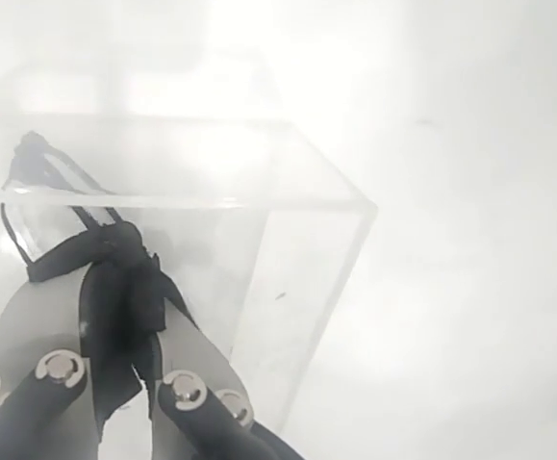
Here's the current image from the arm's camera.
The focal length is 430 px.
### How far is it from point (165, 118) over to point (475, 135) in centimetres?
Point (165, 118) and point (475, 135) are 8.0 cm apart.

### Camera distance of point (163, 116) in centimetres?
The estimated depth of point (163, 116) from the camera is 11.0 cm.

### Determine the distance from point (441, 3) to point (121, 261). (Unit: centimetres)
The vector from point (441, 3) to point (121, 261) has a length of 9.2 cm.

